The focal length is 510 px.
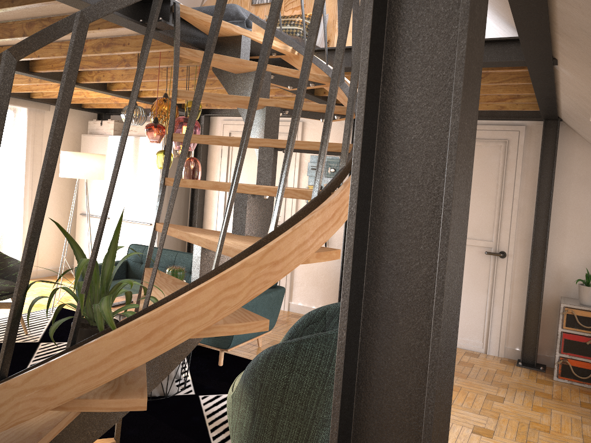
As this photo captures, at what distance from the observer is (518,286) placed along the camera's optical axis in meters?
5.04

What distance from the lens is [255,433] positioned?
8.34ft

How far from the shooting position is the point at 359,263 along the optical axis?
725 mm

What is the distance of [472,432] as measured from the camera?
3.45 meters

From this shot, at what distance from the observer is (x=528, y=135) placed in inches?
197

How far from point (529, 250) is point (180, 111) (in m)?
4.29

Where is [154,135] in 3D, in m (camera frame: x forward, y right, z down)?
(3.66, -1.01, -0.46)

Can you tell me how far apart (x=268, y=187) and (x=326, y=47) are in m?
1.35

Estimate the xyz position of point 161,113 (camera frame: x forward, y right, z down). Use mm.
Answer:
(3864, -1014, -649)

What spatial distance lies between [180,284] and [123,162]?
4921 millimetres

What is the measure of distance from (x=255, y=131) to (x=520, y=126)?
3.24 m

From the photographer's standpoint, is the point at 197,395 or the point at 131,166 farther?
the point at 131,166

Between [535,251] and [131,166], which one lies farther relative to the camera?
[131,166]

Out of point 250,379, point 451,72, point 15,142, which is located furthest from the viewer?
point 15,142

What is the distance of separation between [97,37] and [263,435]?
2.84 meters

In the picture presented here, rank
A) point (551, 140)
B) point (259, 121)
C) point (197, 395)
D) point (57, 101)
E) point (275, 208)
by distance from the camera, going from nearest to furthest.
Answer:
point (57, 101)
point (275, 208)
point (259, 121)
point (197, 395)
point (551, 140)

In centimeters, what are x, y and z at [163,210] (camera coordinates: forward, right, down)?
(653, -169, 13)

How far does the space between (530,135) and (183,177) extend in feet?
11.0

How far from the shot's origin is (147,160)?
655cm

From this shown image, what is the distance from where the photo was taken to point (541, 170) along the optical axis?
487 cm

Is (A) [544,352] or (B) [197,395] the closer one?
(B) [197,395]

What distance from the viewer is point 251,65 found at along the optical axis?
9.40ft

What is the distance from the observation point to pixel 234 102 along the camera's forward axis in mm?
2683
